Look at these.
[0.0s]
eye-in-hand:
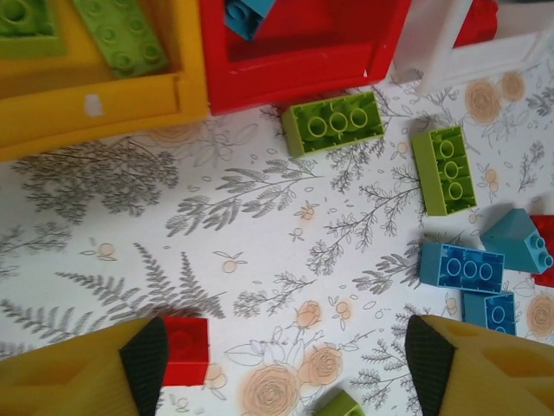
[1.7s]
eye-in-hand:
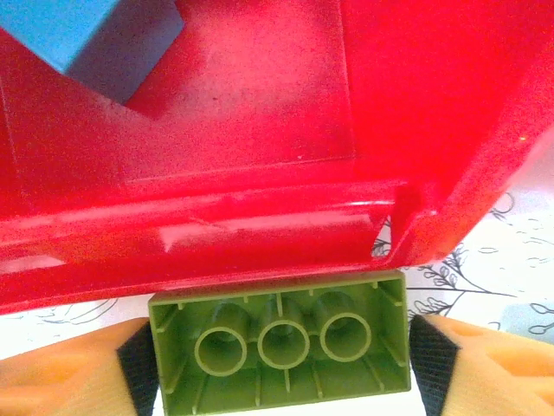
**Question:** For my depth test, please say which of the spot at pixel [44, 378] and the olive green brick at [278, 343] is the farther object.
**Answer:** The olive green brick at [278, 343]

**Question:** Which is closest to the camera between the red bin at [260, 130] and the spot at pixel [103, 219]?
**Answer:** The spot at pixel [103, 219]

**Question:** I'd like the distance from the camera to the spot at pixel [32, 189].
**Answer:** ~9.7 cm

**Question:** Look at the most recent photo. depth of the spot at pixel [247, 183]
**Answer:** ~9.9 cm

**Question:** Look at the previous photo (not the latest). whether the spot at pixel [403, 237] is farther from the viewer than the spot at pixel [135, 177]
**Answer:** Yes

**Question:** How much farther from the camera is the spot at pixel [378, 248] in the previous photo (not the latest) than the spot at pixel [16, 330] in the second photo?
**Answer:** 14.9 cm

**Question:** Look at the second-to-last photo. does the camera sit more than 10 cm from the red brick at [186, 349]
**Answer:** Yes

